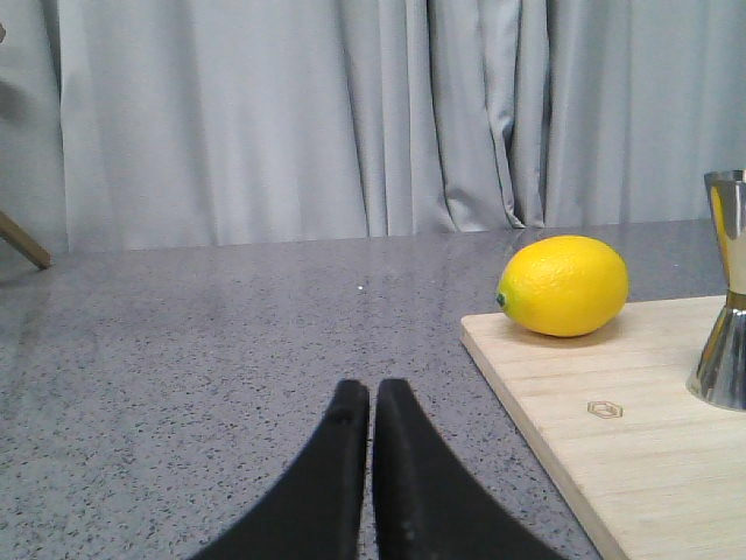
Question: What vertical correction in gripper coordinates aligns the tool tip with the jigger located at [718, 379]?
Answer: Move the gripper 3.6in down.

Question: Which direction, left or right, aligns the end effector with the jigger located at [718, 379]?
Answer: The answer is right.

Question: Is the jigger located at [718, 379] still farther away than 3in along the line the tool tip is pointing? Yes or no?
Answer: Yes.

